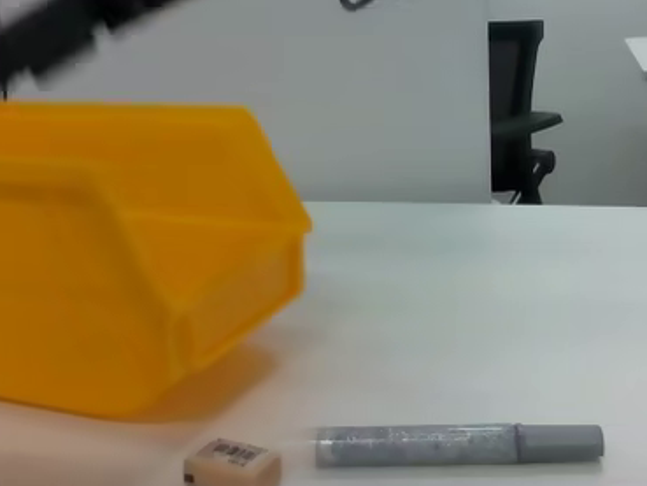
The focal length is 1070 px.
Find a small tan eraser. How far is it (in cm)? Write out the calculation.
Position in the image: (239, 471)
Edges: (188, 457), (277, 482)
Apparent span = sqrt((277 - 188)^2 + (482 - 457)^2) = 92 px
True span ≈ 3.6 cm
Distance from the camera = focal length * true span / apparent span = 1070 * 3.6 / 92 = 41.9 cm
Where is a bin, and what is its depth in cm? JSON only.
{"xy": [128, 234], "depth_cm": 43.4}
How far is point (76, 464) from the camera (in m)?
0.437
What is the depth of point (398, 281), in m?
0.637
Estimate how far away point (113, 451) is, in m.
0.445
